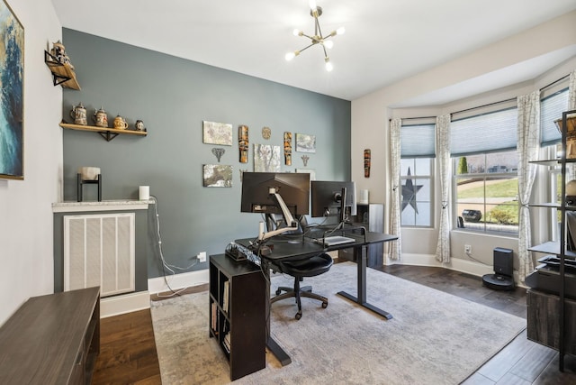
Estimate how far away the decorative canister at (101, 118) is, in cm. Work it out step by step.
Endpoints: (102, 107), (102, 127)
True span ~ 21.1 cm
Apparent span = 127 - 107 = 20 px
Focal length ~ 250 px
Distance from the camera = focal length * true span / apparent span = 250 * 21.1 / 20 = 263.8 cm
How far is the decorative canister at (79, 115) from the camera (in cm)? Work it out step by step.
Endpoints: (79, 103), (80, 125)
True span ~ 23.0 cm
Apparent span = sqrt((80 - 79)**2 + (125 - 103)**2) = 22 px
Distance from the camera = focal length * true span / apparent span = 250 * 23.0 / 22 = 261.4 cm
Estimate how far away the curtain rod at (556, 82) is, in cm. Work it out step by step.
Endpoints: (540, 90), (569, 75)
True span ~ 36.7 cm
Apparent span = sqrt((569 - 540)**2 + (90 - 75)**2) = 33 px
Distance from the camera = focal length * true span / apparent span = 250 * 36.7 / 33 = 278.0 cm
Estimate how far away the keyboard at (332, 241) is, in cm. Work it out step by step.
Endpoints: (316, 242), (354, 239)
True span ~ 34.2 cm
Apparent span = sqrt((354 - 316)**2 + (242 - 239)**2) = 38 px
Distance from the camera = focal length * true span / apparent span = 250 * 34.2 / 38 = 225.0 cm
